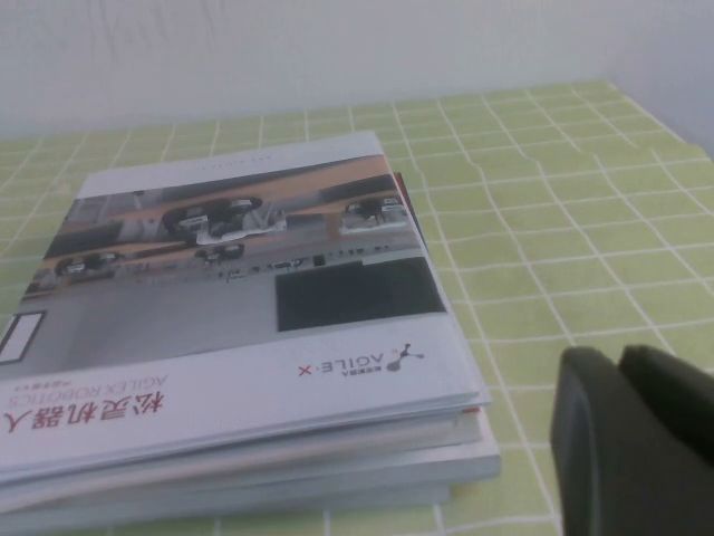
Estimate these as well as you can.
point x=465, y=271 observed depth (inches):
17.5
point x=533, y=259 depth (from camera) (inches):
17.8
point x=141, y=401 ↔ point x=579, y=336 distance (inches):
9.4
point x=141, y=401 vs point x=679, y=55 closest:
point x=141, y=401
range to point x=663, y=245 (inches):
17.8
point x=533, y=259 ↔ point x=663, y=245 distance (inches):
3.4
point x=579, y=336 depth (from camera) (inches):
14.9
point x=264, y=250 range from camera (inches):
14.6
